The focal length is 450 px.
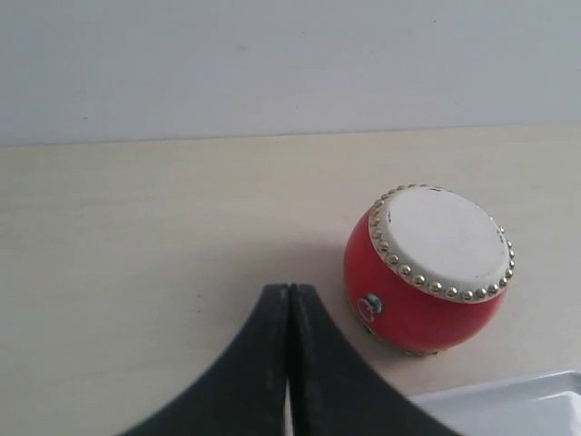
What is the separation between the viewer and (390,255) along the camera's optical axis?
0.367 metres

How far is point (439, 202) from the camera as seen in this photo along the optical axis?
1.372ft

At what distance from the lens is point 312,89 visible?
60.7cm

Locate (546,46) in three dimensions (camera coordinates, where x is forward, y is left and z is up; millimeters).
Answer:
(675, -386, 225)

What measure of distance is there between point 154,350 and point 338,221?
250 millimetres

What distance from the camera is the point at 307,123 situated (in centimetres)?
64.4

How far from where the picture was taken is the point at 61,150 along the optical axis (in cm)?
54.5

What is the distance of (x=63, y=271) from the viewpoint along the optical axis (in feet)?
1.390

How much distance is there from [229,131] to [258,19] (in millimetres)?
158

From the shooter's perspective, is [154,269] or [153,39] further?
[153,39]

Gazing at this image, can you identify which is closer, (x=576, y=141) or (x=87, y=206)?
(x=87, y=206)

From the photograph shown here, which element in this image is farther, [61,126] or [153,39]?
[61,126]

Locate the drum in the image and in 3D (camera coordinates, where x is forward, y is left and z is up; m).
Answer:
[427,270], at (0.355, -0.109, -0.058)

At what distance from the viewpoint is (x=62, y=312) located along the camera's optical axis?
0.393 m

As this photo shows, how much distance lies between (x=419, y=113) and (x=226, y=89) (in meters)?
0.312

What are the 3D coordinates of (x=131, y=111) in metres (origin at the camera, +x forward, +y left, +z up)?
(0.552, 0.194, 0.106)

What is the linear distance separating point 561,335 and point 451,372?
14.2 centimetres

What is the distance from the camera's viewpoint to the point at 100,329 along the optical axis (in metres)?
0.388
